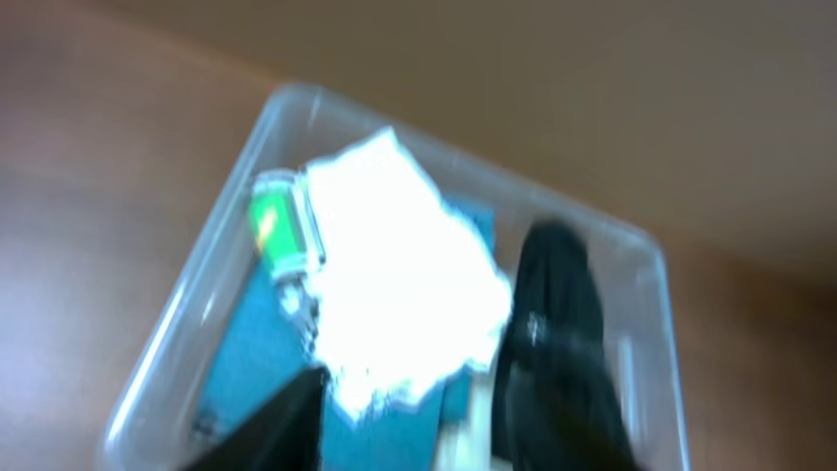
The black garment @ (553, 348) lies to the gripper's right.
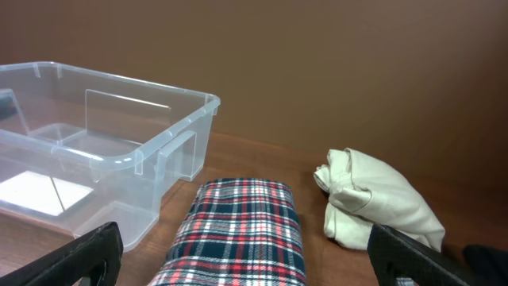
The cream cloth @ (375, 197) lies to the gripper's right.
